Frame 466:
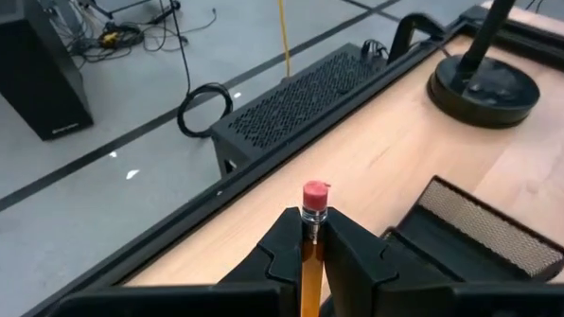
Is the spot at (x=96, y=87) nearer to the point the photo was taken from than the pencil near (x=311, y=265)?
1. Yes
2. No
2
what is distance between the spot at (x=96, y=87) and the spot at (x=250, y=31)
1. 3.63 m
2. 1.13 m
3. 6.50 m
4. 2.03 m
2
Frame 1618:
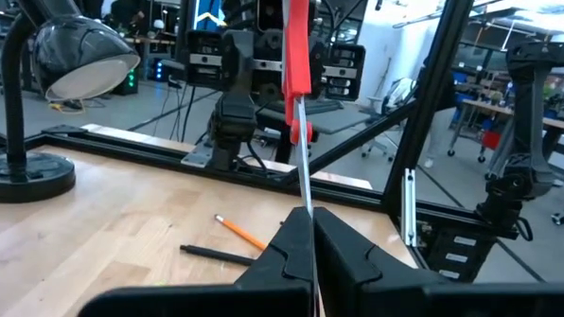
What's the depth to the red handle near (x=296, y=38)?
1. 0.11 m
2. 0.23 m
1
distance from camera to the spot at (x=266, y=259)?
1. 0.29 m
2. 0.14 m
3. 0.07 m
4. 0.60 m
3
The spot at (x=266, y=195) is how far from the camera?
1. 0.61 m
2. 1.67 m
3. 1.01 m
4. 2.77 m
1
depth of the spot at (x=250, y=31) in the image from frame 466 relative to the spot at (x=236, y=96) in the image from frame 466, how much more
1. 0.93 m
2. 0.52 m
2
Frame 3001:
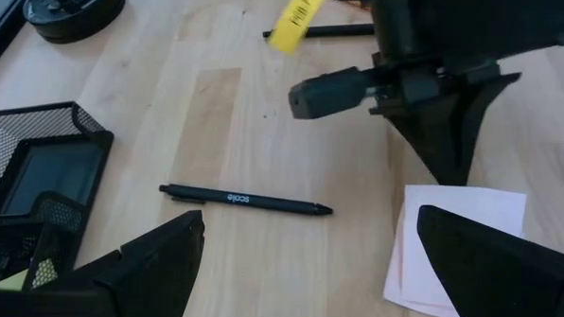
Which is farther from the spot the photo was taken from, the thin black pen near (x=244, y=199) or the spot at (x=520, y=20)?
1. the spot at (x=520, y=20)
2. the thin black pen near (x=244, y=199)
2
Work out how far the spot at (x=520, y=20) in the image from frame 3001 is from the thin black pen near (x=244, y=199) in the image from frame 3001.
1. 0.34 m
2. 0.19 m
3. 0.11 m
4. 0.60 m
2
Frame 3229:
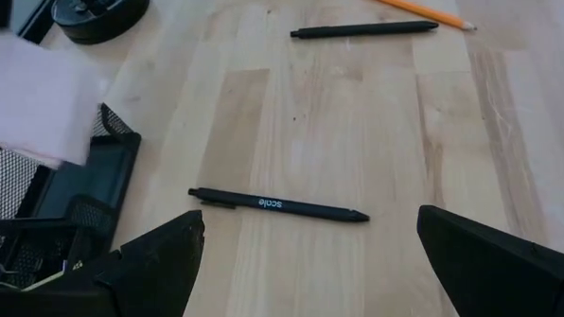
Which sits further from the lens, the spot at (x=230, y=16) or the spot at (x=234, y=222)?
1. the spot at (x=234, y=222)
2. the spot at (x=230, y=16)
2
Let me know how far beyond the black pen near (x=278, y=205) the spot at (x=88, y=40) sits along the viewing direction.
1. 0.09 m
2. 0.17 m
2
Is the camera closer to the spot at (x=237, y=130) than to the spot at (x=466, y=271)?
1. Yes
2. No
2
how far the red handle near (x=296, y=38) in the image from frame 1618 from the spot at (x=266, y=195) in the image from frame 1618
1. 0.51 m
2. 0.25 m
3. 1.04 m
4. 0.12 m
1
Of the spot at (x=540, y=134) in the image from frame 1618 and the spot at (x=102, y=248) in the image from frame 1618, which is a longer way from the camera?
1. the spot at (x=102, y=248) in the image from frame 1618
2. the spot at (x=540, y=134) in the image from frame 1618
2
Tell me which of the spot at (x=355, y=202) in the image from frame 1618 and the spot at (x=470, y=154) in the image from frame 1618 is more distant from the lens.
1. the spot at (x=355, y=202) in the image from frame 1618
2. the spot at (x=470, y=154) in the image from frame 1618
2
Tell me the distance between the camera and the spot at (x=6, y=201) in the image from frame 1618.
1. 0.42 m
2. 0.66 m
1
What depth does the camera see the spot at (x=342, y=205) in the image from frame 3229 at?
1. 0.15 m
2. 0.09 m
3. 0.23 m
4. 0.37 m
3
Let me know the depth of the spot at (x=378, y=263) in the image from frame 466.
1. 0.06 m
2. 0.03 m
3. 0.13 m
1
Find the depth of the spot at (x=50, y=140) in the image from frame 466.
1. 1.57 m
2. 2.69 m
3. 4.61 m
1
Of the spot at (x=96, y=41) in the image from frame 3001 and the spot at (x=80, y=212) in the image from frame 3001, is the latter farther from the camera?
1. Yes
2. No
2
